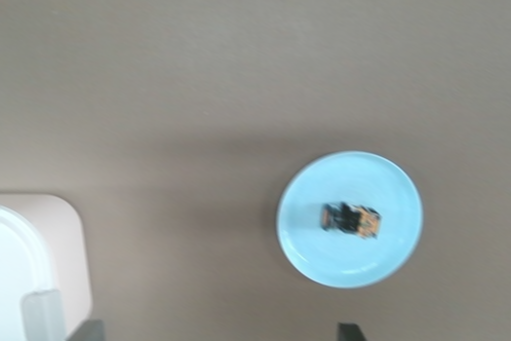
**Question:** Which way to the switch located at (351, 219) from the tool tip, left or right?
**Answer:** Right

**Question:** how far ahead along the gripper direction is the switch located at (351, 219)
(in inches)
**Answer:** 12.9 in

